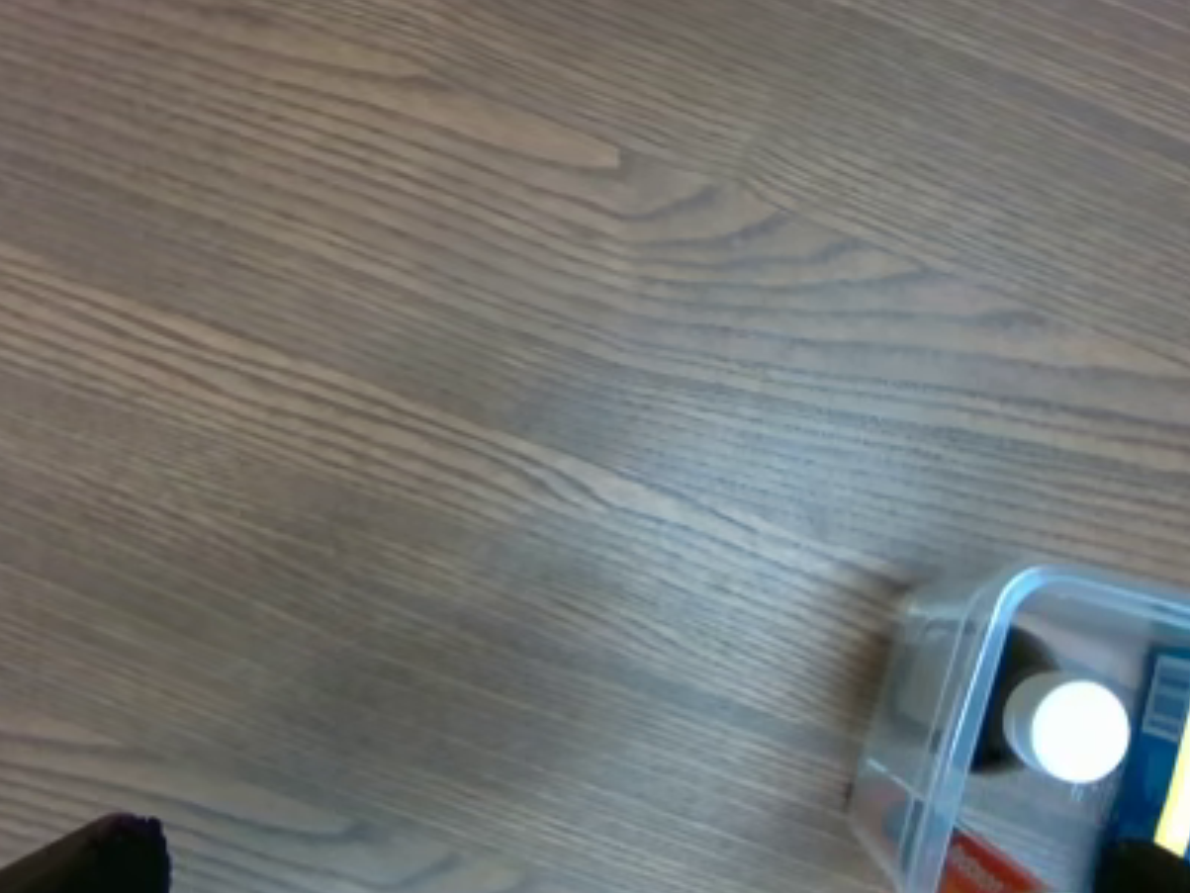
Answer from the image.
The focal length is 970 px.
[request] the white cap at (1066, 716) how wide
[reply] 3.3cm
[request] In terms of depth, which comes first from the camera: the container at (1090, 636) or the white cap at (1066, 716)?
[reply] It looks like the white cap is nearer.
